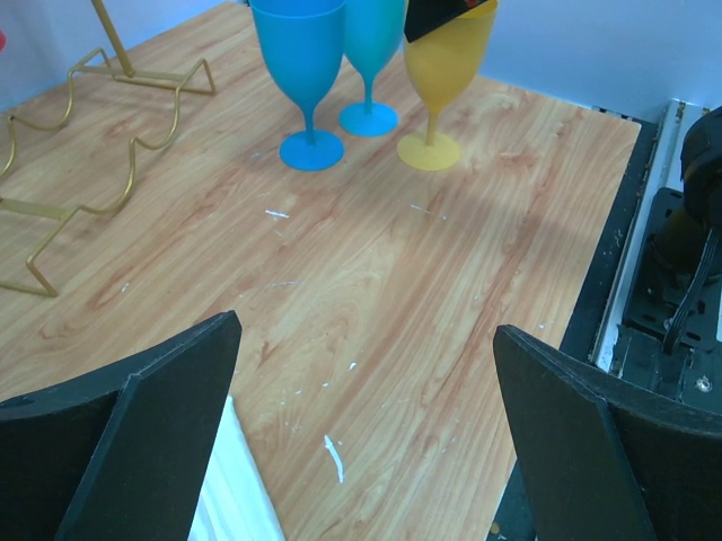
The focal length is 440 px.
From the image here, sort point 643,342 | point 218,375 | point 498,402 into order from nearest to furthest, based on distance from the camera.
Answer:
point 218,375 → point 498,402 → point 643,342

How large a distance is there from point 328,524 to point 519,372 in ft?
0.709

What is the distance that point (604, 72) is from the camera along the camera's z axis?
617 millimetres

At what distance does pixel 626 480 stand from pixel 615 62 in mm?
690

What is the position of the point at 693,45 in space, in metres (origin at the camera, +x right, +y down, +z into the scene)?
(0.410, -0.288, 0.549)

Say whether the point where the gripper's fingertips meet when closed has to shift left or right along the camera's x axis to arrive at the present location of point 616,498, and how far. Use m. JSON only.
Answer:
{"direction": "right", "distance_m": 0.044}

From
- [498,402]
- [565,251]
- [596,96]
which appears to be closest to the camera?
[498,402]

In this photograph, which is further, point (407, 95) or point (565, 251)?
point (407, 95)

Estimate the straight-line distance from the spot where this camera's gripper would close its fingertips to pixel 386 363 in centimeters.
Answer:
20.9

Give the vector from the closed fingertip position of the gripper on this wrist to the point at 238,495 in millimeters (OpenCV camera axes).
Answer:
(-82, 123, 129)

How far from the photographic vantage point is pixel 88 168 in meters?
0.490

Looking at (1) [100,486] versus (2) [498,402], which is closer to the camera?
(1) [100,486]

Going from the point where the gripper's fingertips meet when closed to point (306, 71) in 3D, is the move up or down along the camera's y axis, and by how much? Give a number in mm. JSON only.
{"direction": "up", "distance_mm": 206}

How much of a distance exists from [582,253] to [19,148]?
0.637 m

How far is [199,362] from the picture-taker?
115 millimetres

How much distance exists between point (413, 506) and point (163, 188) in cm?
39.6

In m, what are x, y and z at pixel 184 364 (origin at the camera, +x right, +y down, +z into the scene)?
(-0.044, 0.022, 0.106)

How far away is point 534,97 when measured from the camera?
600 millimetres

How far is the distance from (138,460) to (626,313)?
0.399 metres

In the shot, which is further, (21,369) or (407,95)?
(407,95)

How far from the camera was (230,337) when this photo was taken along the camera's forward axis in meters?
0.141

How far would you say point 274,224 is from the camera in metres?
0.442

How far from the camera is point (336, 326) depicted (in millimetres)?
372

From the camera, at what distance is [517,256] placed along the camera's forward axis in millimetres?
422

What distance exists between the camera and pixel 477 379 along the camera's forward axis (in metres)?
0.344

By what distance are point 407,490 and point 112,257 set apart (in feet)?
1.097

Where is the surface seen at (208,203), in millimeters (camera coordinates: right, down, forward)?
(-167, -74, 459)
